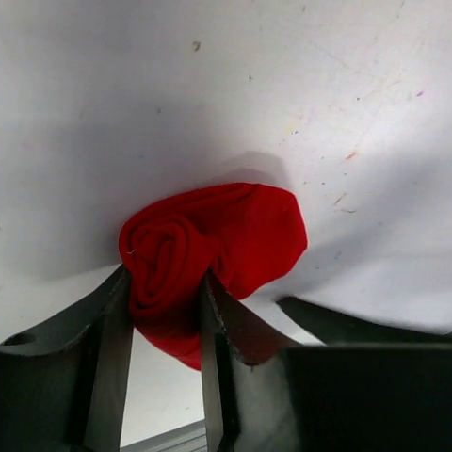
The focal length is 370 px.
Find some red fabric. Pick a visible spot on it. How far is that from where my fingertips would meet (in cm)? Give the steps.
Where the fingertips would meet: at (167, 272), depth ≈ 14.9 cm
Red fabric: at (241, 231), depth ≈ 15.7 cm
Forward = object depth - fingertip depth = 15.7 - 14.9 = 0.8 cm
Right of the fingertips ≈ 3.1 cm
Down from the fingertips ≈ -1.7 cm
Total distance = sqrt(forward^2 + right^2 + down^2) = sqrt(0.8^2 + 3.1^2 + (-1.7)^2) = 3.6 cm
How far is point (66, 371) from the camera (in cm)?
6.5
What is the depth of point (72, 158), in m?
0.121
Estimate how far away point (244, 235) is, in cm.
16.0
